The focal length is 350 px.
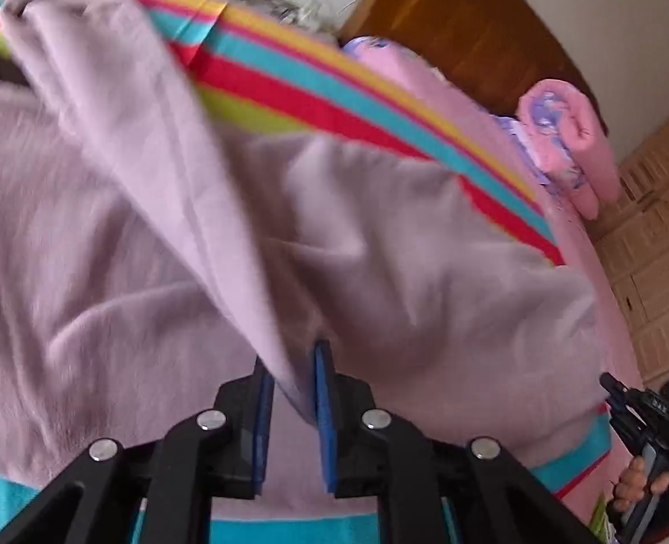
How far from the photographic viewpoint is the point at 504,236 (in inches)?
15.66

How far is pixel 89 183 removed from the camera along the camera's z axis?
14.9 centimetres

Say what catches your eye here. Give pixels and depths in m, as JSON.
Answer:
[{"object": "striped blanket", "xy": [296, 77], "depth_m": 0.335}, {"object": "wooden headboard", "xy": [458, 2], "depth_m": 1.120}, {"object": "rolled pink blanket", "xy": [567, 129], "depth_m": 1.252}, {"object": "pink sheet", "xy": [450, 105], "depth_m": 1.091}]

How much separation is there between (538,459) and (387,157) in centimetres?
31.5

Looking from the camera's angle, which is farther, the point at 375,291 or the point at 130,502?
the point at 375,291

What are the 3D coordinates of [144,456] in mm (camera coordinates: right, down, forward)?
(-43, 44, 66)

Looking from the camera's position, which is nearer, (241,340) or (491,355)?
(241,340)

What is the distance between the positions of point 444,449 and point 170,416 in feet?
0.359

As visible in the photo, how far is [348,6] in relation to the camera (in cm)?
125.0

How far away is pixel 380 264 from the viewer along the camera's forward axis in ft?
0.764

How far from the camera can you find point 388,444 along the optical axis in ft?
0.236

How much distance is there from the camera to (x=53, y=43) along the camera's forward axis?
0.161 metres

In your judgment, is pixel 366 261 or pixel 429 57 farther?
pixel 429 57

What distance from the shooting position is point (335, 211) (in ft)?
0.767

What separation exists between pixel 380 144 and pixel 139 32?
0.853 feet

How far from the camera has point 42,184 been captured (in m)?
0.132

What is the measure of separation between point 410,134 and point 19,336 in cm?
43.9

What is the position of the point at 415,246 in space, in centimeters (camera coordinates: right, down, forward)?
(6.4, -2.0, 27.4)
